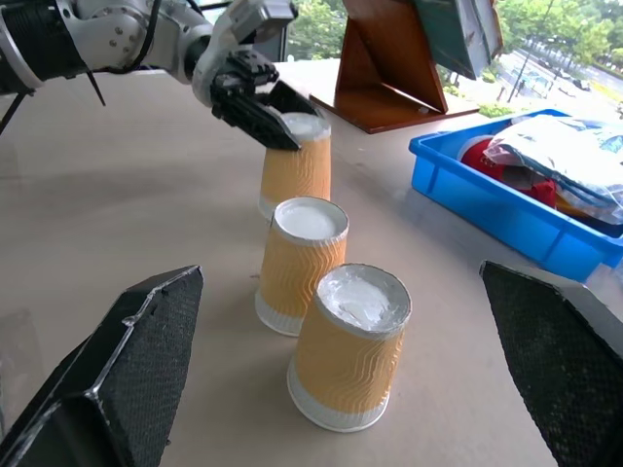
> Tell me which of the spot at (322, 201) and the spot at (58, 200) sits nearer to the lens. Use a full sentence.
Out of the spot at (322, 201) and the spot at (58, 200), closest to the camera is the spot at (322, 201).
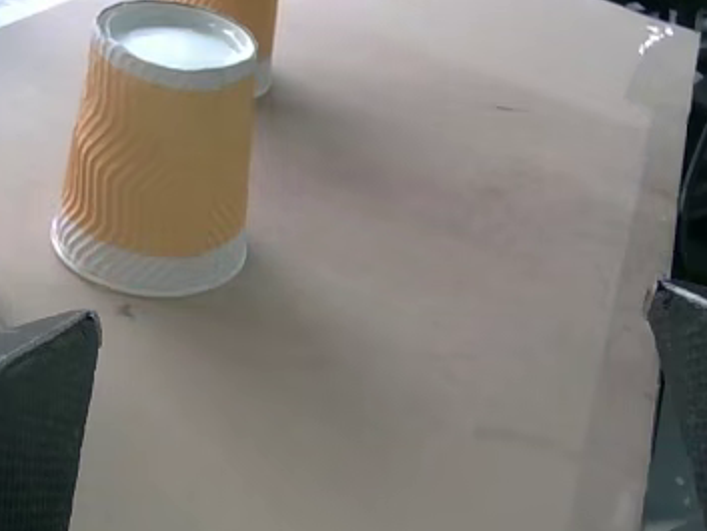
> Tell me which of the spot at (481, 1) and the spot at (59, 35) sits nearer to the lens. Use a full sentence.
Out of the spot at (481, 1) and the spot at (59, 35), closest to the camera is the spot at (59, 35).
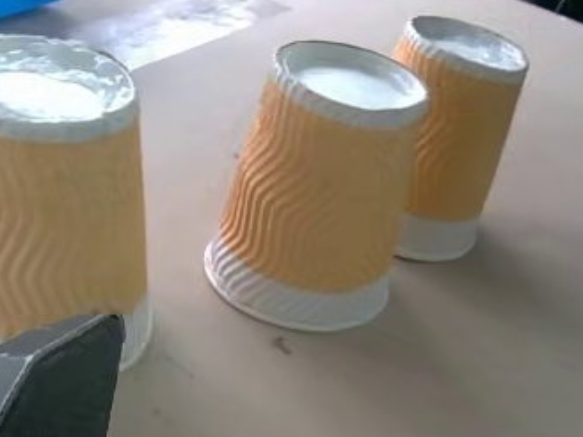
> Tell me which of the spot at (265, 230) and the spot at (66, 281) sits nearer to the lens. Use a full sentence.
Out of the spot at (265, 230) and the spot at (66, 281), closest to the camera is the spot at (66, 281).
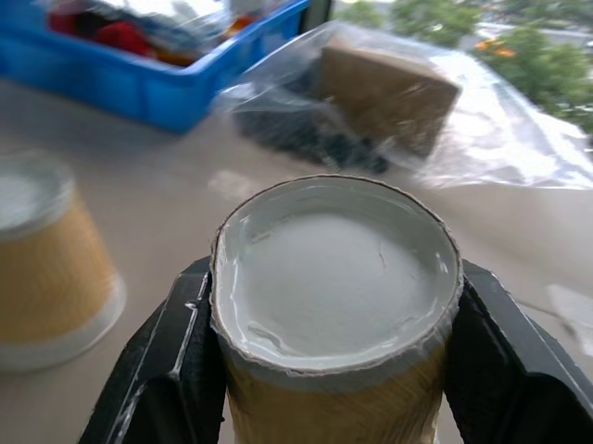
> Tell me which of the spot at (35, 227) and the spot at (356, 65) sits nearer to the lens. Use a full sentence.
Out of the spot at (35, 227) and the spot at (356, 65), closest to the camera is the spot at (35, 227).
